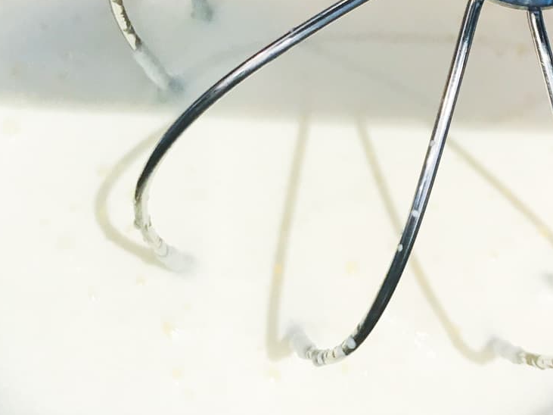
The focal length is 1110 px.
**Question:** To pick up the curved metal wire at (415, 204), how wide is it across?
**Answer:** 0.3cm

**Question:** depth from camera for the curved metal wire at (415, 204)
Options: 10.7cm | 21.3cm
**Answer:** 21.3cm

